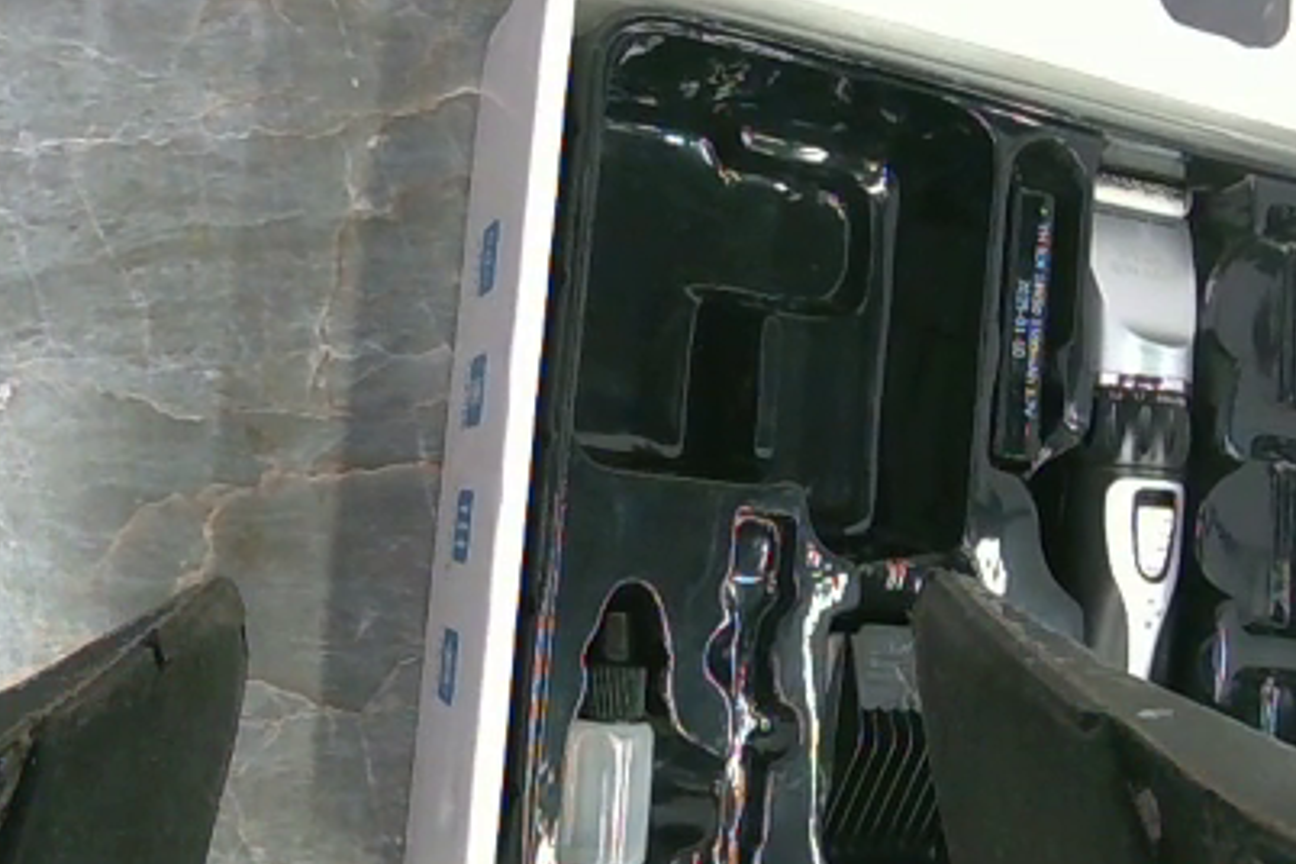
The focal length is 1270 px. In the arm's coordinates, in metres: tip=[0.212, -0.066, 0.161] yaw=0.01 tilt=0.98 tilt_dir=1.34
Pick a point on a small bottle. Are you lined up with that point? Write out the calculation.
Small bottle: pixel (607, 788)
Spot straight below the gripper: (362, 570)
Gap right in the image ≈ 0.042 m
Gap up in the image ≈ -0.044 m
Image right, in the arm's axes = (cos(yaw), sin(yaw)) = (cos(0.01), sin(0.01)) = (1.000, 0.010)
Image up, in the arm's axes = (-sin(yaw), cos(yaw)) = (-0.010, 1.000)
Move = gap right × image right + gap up × image up = 0.042 × (1.000, 0.010) + (-0.044) × (-0.010, 1.000) = (0.042, -0.044) m
Goal = tip + move = (0.212, -0.066) + (0.042, -0.044) = (0.254, -0.110) m
Distance to move = √(0.042² + (-0.044)²) = 0.061 m
Lined up (within 0.02 m)? 0.061 ≥ 0.02, so no
